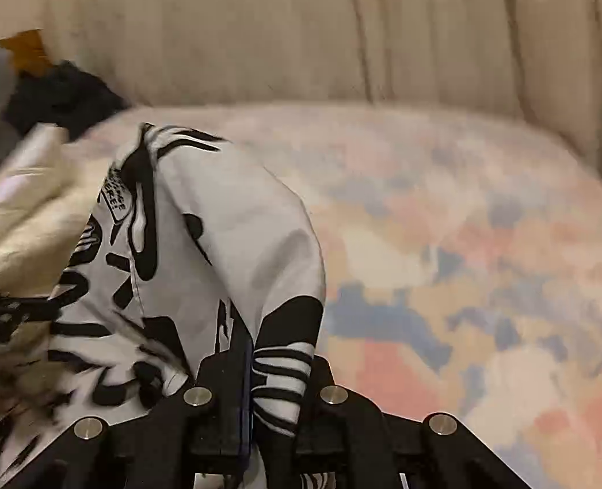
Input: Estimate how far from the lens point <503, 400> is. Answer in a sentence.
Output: The camera is 25.7 cm from point <503, 400>.
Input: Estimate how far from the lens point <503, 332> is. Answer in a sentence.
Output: The camera is 32.1 cm from point <503, 332>.
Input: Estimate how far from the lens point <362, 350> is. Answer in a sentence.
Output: The camera is 32.0 cm from point <362, 350>.
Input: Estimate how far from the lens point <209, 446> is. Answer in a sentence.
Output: The camera is 6.5 cm from point <209, 446>.
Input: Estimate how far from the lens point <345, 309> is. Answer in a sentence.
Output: The camera is 36.4 cm from point <345, 309>.
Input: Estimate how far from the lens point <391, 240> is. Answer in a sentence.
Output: The camera is 46.5 cm from point <391, 240>.
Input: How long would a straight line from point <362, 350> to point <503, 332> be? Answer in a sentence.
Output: It comes to 15.6 cm.
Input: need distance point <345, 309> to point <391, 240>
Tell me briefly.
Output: 14.4 cm or so.
